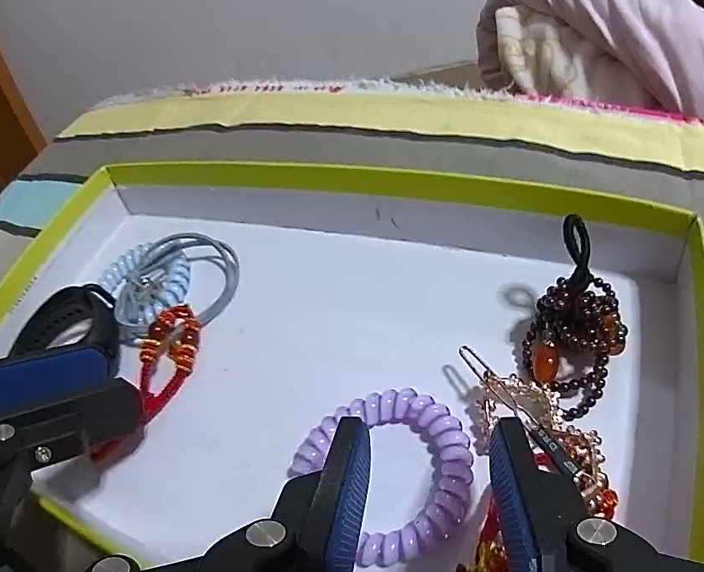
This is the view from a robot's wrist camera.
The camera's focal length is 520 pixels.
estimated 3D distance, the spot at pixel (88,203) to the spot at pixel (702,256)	27.5 centimetres
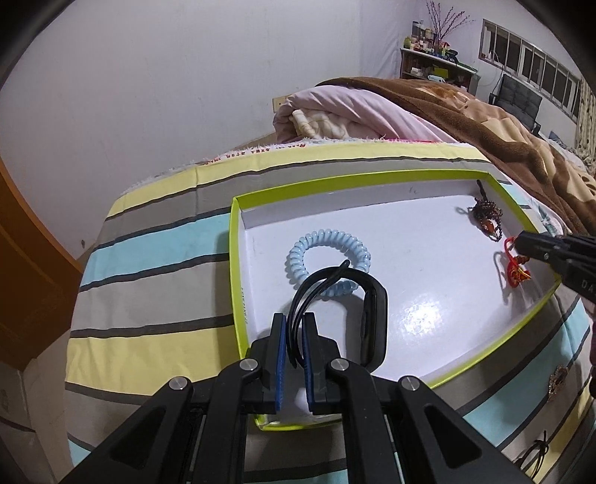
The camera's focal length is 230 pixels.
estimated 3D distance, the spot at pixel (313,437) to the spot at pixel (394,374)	5.9 centimetres
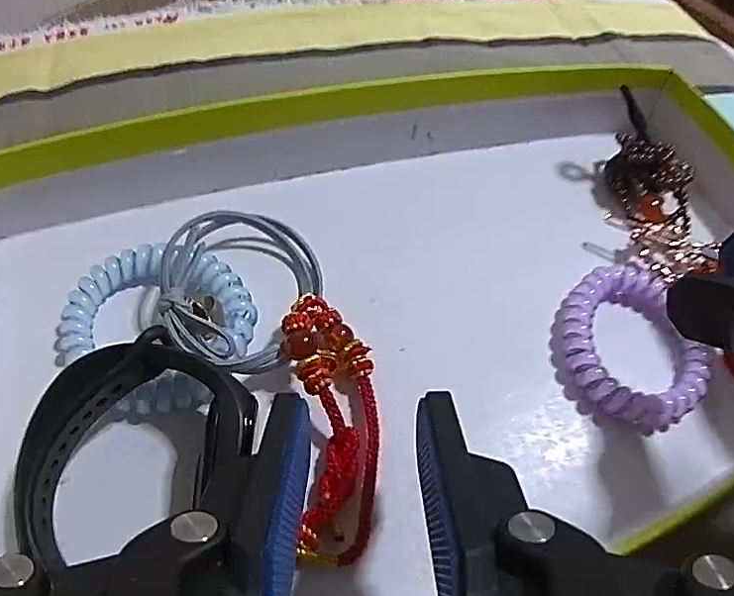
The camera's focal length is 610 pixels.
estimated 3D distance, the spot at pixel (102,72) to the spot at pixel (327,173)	11.5 centimetres
